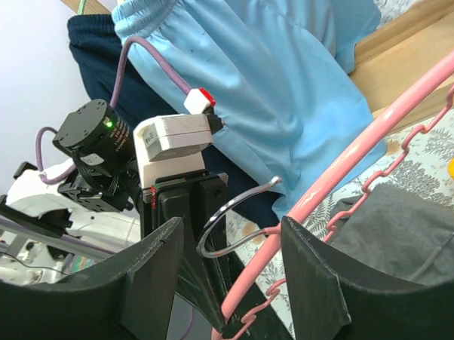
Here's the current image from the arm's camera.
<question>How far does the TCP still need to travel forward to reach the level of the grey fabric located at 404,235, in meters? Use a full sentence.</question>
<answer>The remaining forward travel before the fingers are even with the grey fabric located at 404,235 is 0.097 m.</answer>
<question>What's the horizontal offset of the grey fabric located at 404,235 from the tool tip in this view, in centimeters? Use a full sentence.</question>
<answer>Measured sideways from the fingers, the position of the grey fabric located at 404,235 is 20.2 cm right.</answer>
